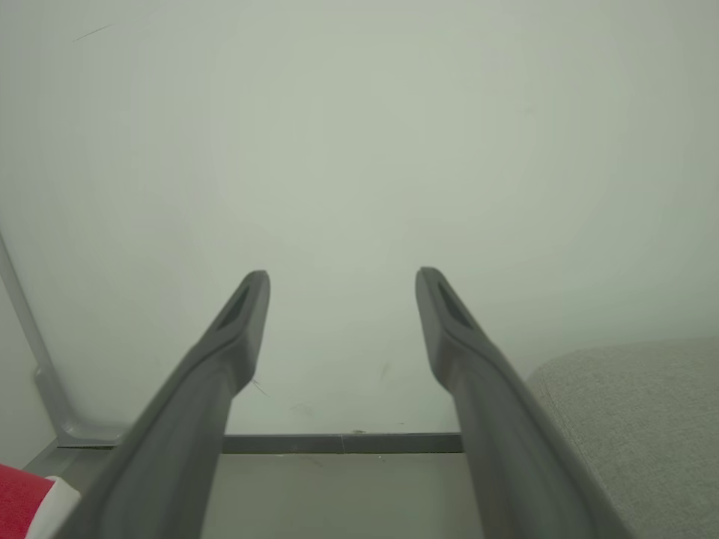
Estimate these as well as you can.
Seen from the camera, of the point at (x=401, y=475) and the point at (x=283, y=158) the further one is the point at (x=401, y=475).
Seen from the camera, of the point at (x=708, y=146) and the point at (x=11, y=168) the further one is the point at (x=11, y=168).
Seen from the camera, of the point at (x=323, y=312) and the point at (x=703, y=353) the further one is the point at (x=323, y=312).
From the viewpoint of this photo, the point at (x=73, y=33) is 575 mm away.
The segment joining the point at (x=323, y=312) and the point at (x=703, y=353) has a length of 514 mm.
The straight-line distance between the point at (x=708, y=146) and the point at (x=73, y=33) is 963 mm.
